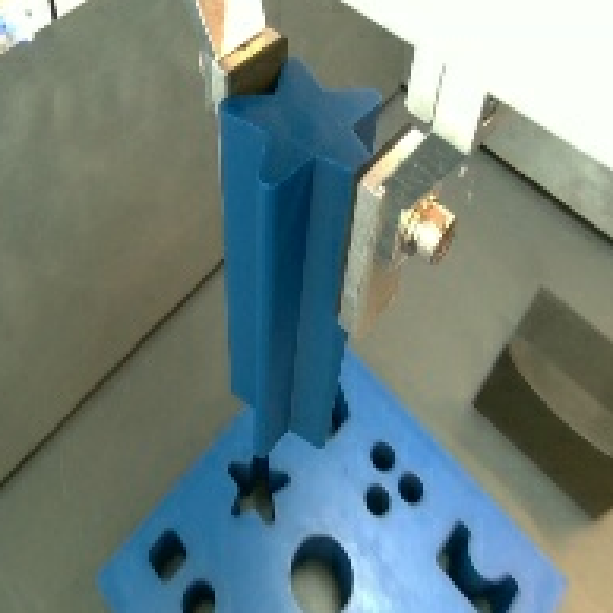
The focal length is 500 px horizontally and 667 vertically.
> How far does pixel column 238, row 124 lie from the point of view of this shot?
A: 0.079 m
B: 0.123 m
B
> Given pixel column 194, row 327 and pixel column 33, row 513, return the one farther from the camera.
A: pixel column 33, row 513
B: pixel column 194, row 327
B
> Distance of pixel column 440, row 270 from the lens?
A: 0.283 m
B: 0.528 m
B
